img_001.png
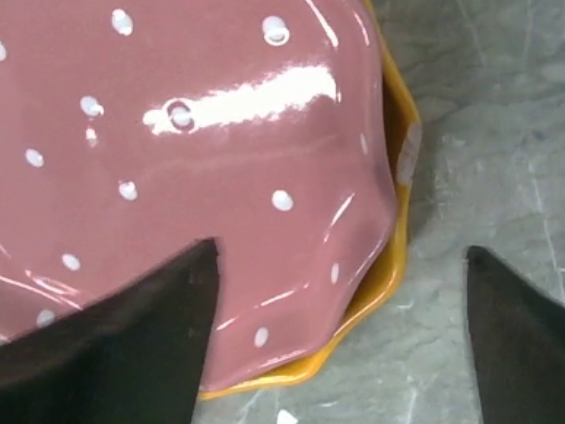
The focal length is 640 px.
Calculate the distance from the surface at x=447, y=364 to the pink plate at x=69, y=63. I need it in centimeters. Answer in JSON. {"result_cm": 15.7}
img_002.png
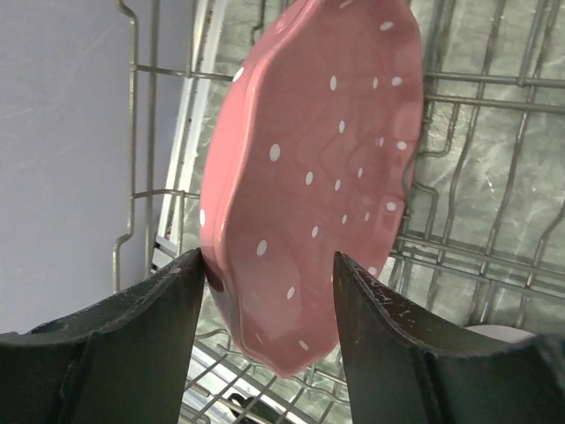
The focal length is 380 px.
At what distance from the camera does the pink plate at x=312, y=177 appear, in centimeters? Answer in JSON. {"result_cm": 18.1}
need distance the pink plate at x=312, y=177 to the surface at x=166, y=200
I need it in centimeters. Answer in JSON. {"result_cm": 26.9}
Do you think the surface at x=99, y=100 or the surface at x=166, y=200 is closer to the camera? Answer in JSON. {"result": "surface at x=99, y=100"}
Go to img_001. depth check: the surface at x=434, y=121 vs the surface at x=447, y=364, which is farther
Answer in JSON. {"result": "surface at x=447, y=364"}
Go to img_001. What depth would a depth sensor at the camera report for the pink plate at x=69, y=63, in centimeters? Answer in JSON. {"result_cm": 18.9}
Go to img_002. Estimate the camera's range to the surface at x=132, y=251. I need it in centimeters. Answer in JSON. {"result_cm": 42.0}
